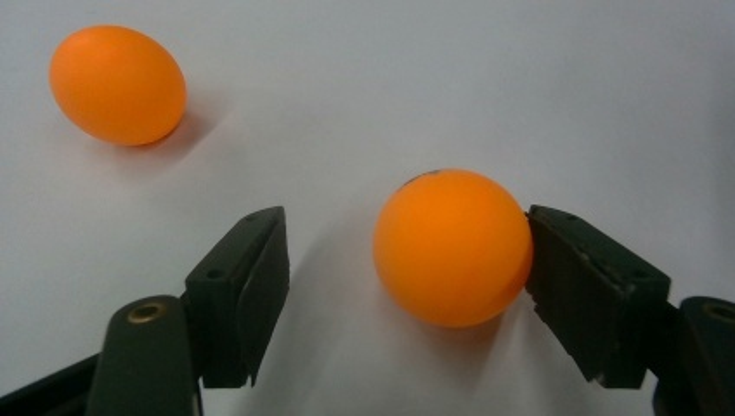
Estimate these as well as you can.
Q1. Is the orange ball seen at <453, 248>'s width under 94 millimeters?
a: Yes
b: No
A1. a

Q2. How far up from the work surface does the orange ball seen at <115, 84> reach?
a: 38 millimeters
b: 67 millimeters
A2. a

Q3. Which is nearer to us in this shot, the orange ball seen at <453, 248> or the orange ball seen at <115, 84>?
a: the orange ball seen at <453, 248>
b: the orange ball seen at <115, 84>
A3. a

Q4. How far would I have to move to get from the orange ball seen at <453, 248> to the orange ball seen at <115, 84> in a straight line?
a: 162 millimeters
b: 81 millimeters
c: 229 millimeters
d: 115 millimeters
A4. d

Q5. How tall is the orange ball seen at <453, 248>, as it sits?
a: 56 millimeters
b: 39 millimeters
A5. b

